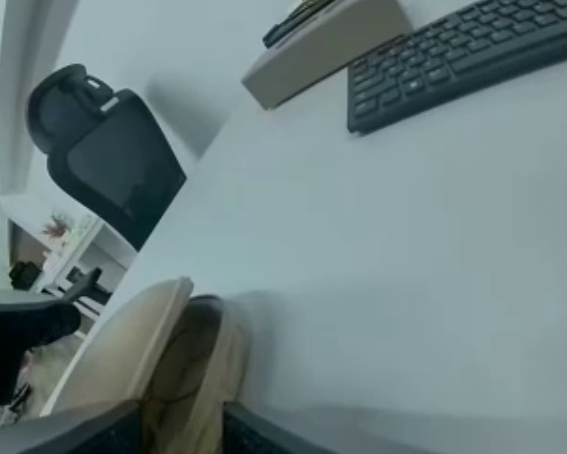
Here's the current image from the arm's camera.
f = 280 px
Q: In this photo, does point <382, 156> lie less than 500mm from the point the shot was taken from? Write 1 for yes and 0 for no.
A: 1
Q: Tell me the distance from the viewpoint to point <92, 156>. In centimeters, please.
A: About 58.7cm from the camera.
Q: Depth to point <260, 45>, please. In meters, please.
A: About 0.723m.
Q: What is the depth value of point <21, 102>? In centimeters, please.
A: It's roughly 97.2cm from the lens.
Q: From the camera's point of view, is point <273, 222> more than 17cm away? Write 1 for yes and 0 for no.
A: 1
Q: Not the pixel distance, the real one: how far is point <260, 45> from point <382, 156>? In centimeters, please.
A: My estimate is 67.7cm.
